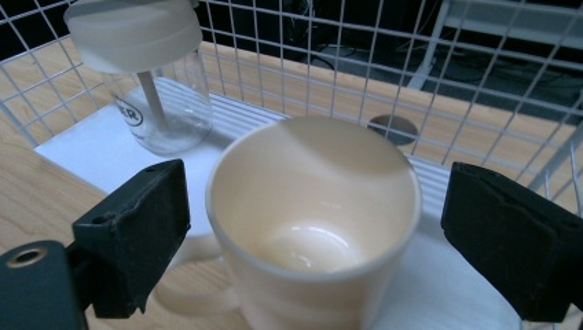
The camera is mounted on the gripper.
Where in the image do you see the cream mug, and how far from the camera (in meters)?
(312,227), 0.186 m
